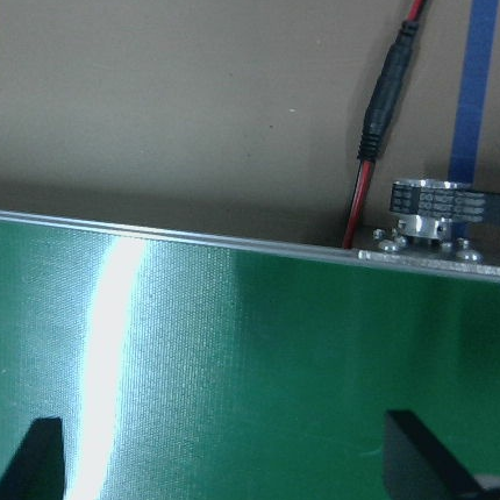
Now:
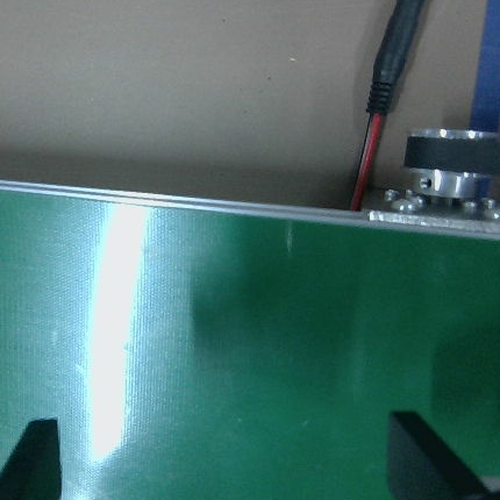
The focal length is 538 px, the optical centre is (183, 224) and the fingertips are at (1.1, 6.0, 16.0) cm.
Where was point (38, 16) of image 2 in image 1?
[64, 65]
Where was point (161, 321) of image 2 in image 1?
[157, 338]
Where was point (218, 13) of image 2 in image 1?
[225, 67]
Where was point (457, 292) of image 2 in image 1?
[434, 322]
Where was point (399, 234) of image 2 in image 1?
[383, 271]
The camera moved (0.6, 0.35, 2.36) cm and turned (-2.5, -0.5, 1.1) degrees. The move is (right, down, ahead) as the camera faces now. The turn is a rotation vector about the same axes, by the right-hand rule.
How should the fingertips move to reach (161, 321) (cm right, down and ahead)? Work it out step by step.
Match in image 1: (157, 338)
Lens distortion: small
Without the rotation = (157, 338) rotated by (2.5, 0.5, -1.1) degrees = (164, 314)
Parallax in y = 314 − 321 = -7 px, too small to triangulate
Estimated depth ≈ 18.1 cm
Right of the camera = (x − centre x) × depth ÷ focal length = (161 − 183) × 18.1 ÷ 538 = -0.7 cm
Down from the camera = (y − centre y) × depth ÷ focal length = (321 − 224) × 18.1 ÷ 538 = 3.3 cm
Offset = (right, down, depth) − fingertips = (-0.7, 3.3, 18.1) − (1.1, 6.0, 16.0) = (-1.8, -2.7, 2.1) cm
Between the fingers? no
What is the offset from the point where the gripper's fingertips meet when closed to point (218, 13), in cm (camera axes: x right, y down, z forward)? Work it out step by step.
Match in image 1: (225, 67)
Lens distortion: small
Without the rotation = (225, 67) rotated by (2.5, 0.5, -1.1) degrees = (227, 40)
Parallax in y = 40 − 13 = 27 px
Pixels from centre = 40 − 224 = -184 px
Depth = (focal length × move down − pixels from centre × move ahead) ÷ parallax = (538 × 0.35 − (-184) × 2.36) ÷ 27 = (188.3 − (-434.24)) ÷ 27 = 622.54 ÷ 27 = 23.1 cm
Right of the camera = (x − centre x) × depth ÷ focal length = (218 − 183) × 23.1 ÷ 538 = 1.5 cm
Down from the camera = (y − centre y) × depth ÷ focal length = (13 − 224) × 23.1 ÷ 538 = -9.1 cm
Offset = (right, down, depth) − fingertips = (1.5, -9.1, 23.1) − (1.1, 6.0, 16.0) = (0.4, -15.1, 7.1) cm
Between the fingers? no
